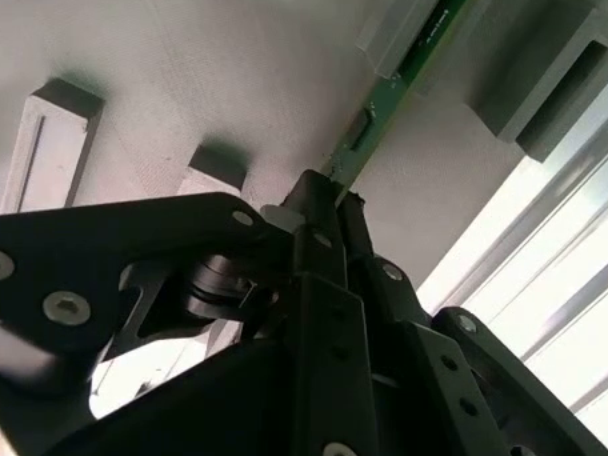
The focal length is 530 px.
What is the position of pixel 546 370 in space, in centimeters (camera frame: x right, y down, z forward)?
(9.8, 5.7, 21.4)

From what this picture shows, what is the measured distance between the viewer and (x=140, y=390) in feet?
0.737

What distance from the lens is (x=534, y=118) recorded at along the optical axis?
13.4cm

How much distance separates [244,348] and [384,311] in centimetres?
3.7

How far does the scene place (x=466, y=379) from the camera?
9.0 centimetres

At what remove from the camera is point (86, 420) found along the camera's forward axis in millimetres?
68

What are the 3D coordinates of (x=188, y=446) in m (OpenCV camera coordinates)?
(-0.014, 0.027, 0.064)

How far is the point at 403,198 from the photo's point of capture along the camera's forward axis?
16.6cm

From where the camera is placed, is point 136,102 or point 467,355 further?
point 136,102

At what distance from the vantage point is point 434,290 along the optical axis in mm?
195

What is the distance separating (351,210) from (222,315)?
5.6cm

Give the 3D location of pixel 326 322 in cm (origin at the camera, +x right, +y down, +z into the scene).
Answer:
(0.4, 1.5, 8.7)

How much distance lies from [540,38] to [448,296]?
9.7cm

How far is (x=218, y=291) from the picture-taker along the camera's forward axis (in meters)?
0.109

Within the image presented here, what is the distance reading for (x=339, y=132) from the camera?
0.156m

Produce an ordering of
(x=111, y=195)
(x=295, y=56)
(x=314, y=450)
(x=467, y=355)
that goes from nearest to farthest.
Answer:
1. (x=314, y=450)
2. (x=467, y=355)
3. (x=295, y=56)
4. (x=111, y=195)

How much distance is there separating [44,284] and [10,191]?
10.1 centimetres

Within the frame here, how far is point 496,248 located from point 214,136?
0.104 m

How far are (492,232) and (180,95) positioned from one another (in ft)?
0.367

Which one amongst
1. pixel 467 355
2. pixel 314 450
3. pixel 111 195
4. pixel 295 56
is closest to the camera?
pixel 314 450

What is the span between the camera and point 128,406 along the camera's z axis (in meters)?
0.067

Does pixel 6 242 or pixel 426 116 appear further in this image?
pixel 426 116

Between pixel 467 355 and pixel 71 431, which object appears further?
pixel 467 355
